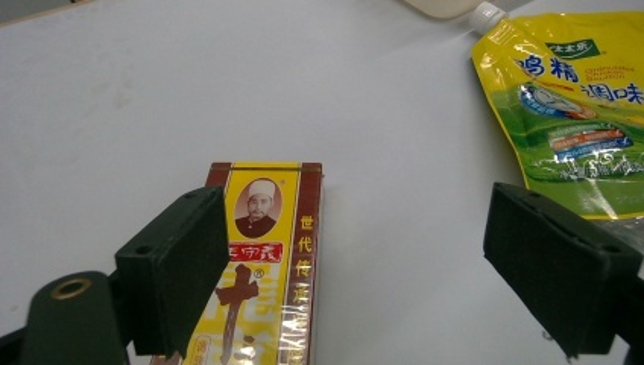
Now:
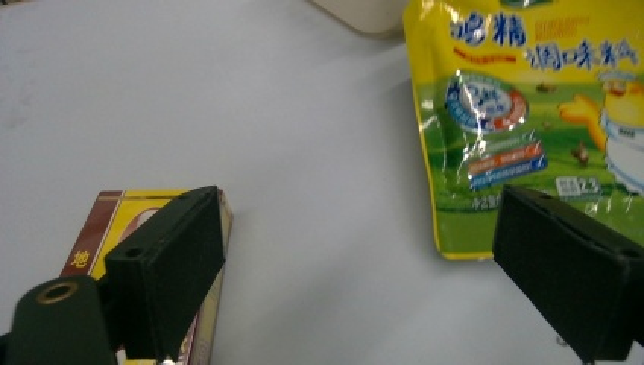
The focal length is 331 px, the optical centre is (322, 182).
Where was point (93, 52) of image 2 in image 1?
[178, 39]
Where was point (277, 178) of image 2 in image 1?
[360, 156]
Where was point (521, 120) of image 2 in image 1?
moved
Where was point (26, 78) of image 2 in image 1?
[125, 63]
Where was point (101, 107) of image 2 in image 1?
[192, 89]
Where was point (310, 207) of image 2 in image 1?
[394, 183]
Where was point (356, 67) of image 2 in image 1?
[427, 52]
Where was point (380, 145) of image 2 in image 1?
[457, 127]
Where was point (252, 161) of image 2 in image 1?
[336, 140]
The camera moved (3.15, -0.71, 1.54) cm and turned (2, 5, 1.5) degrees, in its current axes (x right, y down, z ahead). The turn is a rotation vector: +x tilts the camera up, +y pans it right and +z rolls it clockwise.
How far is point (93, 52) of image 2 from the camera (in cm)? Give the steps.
In image 1: (178, 39)
Lens distortion: small
With the camera's turn undone = (178, 39) rotated by (-2, -5, -1.5) degrees = (141, 51)
Parallax in x = 141 - 93 = 48 px
Pixels from centre = 141 - 322 = -181 px
Depth = (focal length × move right - pixels from centre × move ahead) / parallax = (331 × 3.15 - (-181) × 1.54) / 48 = (1042.65 - (-278.74)) / 48 = 1321.39 / 48 = 27.5 cm
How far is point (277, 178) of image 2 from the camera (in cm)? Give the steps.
In image 1: (360, 156)
Lens distortion: small
With the camera's turn undone = (360, 156) rotated by (-2, -5, -1.5) degrees = (330, 167)
Parallax in x = 330 - 277 = 53 px
Pixels from centre = 330 - 322 = 8 px
Depth = (focal length × move right - pixels from centre × move ahead) / parallax = (331 × 3.15 - 8 × 1.54) / 53 = (1042.65 - 12.32) / 53 = 1030.33 / 53 = 19.4 cm
